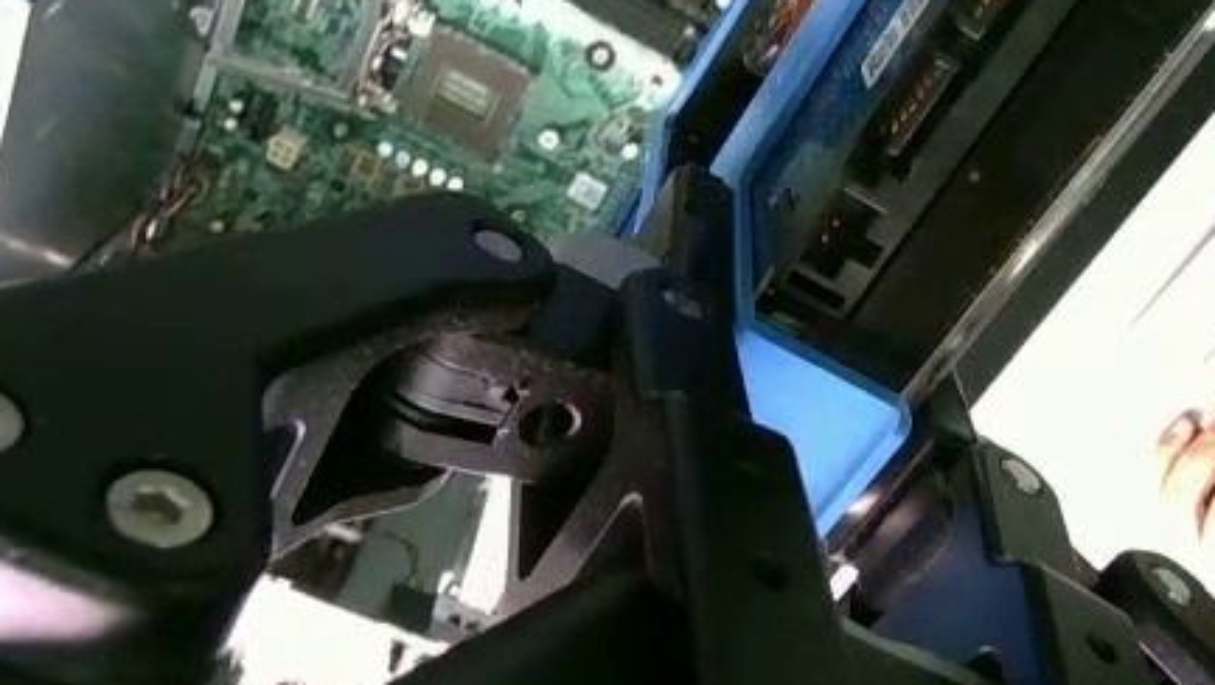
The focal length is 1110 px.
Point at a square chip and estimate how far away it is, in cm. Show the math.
Location: (464, 94)
Opposite edges: (417, 67), (515, 116)
Apparent span = √((515 - 417)² + (116 - 67)²) = 110 px
True span ≈ 4.0 cm
Depth = focal length × true span / apparent span = 1110 × 4.0 / 110 = 40.4 cm
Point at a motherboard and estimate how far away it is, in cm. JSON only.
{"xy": [458, 1], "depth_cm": 40.2}
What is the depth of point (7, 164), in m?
0.29
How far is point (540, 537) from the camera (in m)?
0.11
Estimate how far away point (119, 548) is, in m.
0.06
